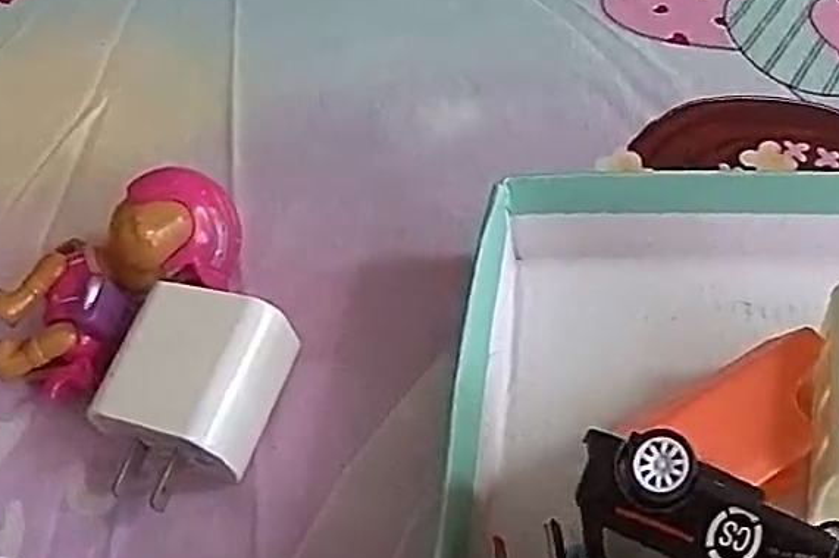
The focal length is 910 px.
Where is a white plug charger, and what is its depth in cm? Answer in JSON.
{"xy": [203, 361], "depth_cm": 22.4}
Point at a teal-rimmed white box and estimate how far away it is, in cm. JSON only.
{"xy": [611, 288], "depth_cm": 24.2}
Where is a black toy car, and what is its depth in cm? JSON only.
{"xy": [644, 488], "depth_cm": 15.1}
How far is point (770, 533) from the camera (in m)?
0.143
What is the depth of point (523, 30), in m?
0.322
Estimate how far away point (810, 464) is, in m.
0.180
